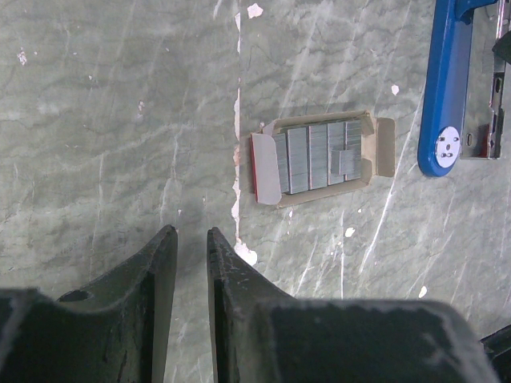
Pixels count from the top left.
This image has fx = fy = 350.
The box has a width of 4.5 cm.
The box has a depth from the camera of 20.5 cm.
